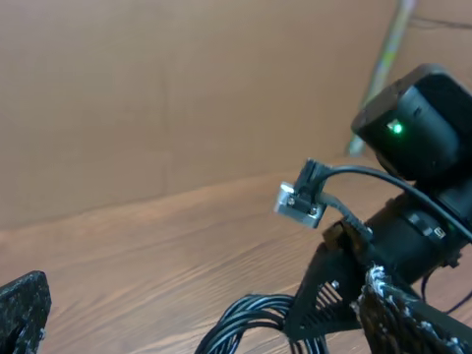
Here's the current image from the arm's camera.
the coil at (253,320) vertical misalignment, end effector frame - down 0.155 m
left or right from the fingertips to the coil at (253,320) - right
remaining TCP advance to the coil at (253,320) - 0.119 m
